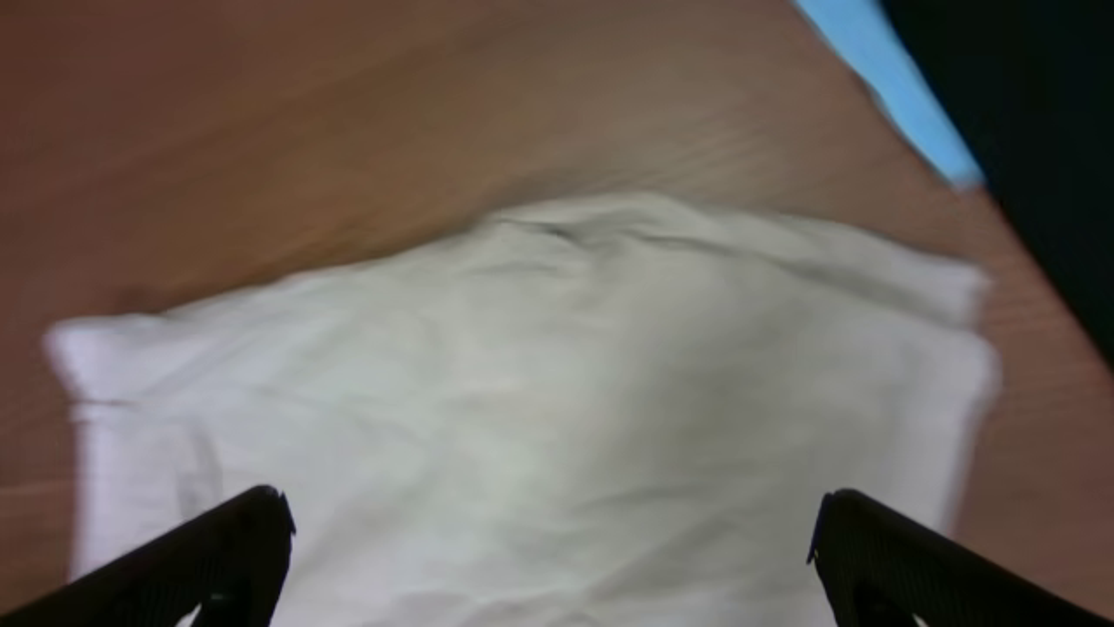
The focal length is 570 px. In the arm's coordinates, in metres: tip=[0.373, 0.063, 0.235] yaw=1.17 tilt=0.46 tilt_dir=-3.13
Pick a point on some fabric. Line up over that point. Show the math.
Fabric: pixel (554, 406)
Going straight down, the gripper lands at: (634, 366)
Offset right in the image: about -0.048 m
Offset up in the image: about -0.026 m
Image right, in the arm's axes = (cos(yaw), sin(yaw)) = (cos(1.17), sin(1.17)) = (0.390, 0.921)
Image up, in the arm's axes = (-sin(yaw), cos(yaw)) = (-0.921, 0.390)
Move = offset right * image right + offset up * image up = -0.048 * (0.390, 0.921) + (-0.026) * (-0.921, 0.390) = (0.005, -0.054) m
New position = tip + move = (0.373, 0.063) + (0.005, -0.054) = (0.378, 0.009) m
Length of the move = sqrt(0.005^2 + (-0.054)^2) = 0.054 m
Lined up to begin with (within 0.02 m)? 0.054 >= 0.02, so no
